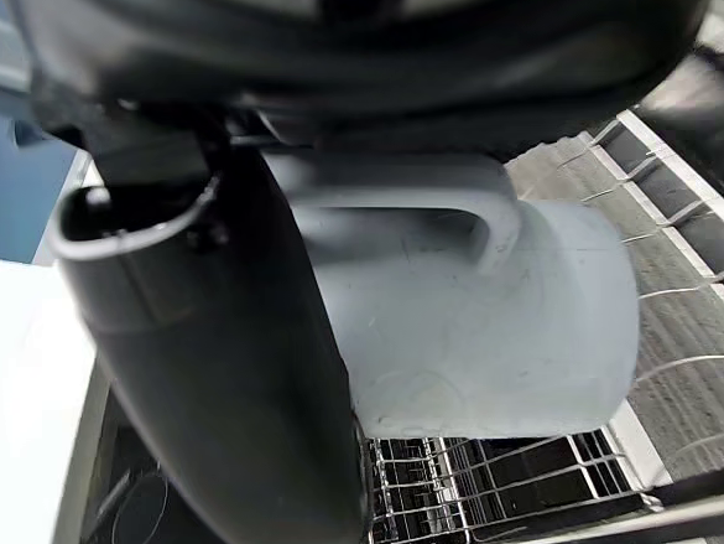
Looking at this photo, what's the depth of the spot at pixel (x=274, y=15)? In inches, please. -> About 1.6 inches
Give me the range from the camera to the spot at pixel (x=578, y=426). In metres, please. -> About 0.103 metres
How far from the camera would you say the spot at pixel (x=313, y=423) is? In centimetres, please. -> About 6.7 centimetres
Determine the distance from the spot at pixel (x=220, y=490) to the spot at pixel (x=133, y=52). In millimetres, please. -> About 67 millimetres
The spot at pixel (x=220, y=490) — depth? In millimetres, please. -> About 66 millimetres
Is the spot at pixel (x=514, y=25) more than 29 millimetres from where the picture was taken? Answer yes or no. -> Yes
